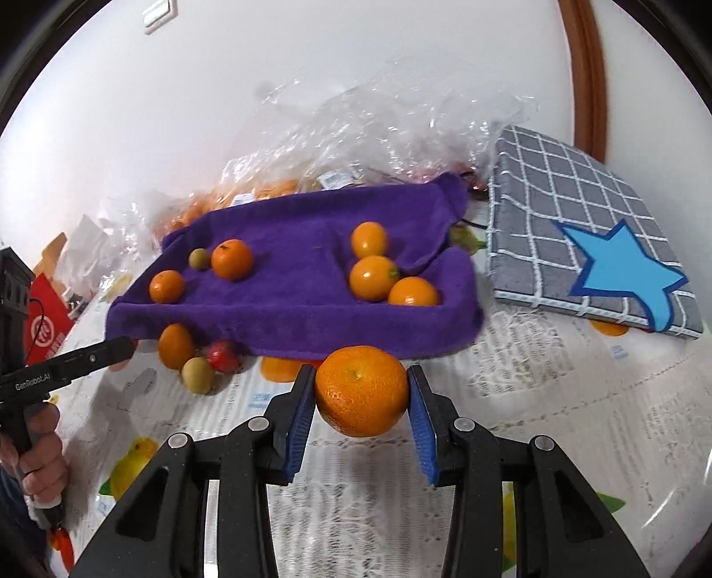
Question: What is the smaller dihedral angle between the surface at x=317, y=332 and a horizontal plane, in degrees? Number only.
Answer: 73

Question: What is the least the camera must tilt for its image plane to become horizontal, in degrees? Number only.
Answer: 52

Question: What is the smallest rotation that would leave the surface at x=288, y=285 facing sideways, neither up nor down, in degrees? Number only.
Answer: 89

